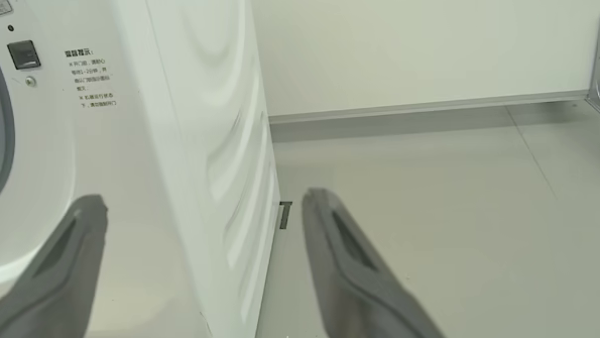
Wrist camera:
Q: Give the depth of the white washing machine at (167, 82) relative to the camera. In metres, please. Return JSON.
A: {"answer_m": 0.400}
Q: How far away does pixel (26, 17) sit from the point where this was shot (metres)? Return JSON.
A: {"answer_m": 0.338}
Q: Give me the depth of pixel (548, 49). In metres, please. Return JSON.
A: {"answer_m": 1.019}
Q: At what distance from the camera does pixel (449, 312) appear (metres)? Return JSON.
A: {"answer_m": 0.725}
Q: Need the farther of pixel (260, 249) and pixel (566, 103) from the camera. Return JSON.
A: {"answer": "pixel (566, 103)"}
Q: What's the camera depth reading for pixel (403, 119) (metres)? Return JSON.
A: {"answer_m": 1.191}
